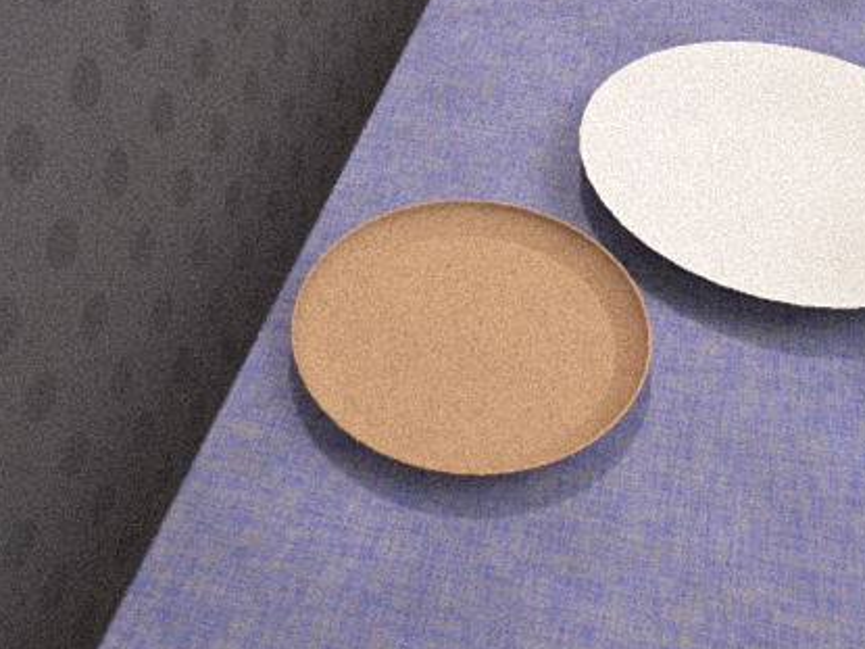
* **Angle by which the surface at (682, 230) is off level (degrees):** 20°
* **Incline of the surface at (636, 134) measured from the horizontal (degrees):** 22°
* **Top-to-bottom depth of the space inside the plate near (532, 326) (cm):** 1.3 cm
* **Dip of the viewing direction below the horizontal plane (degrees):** 49°
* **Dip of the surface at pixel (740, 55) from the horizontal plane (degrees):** 24°
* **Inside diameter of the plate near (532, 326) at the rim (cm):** 16.8 cm
